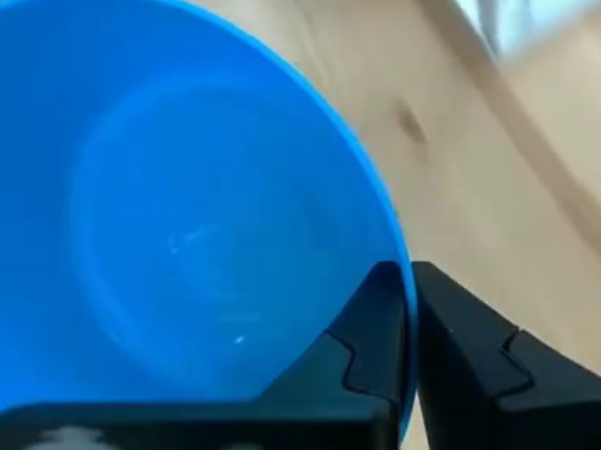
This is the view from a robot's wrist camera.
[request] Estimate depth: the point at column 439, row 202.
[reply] 0.25 metres.
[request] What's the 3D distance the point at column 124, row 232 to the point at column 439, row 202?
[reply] 0.15 metres.
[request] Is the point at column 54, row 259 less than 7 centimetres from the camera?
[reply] No.
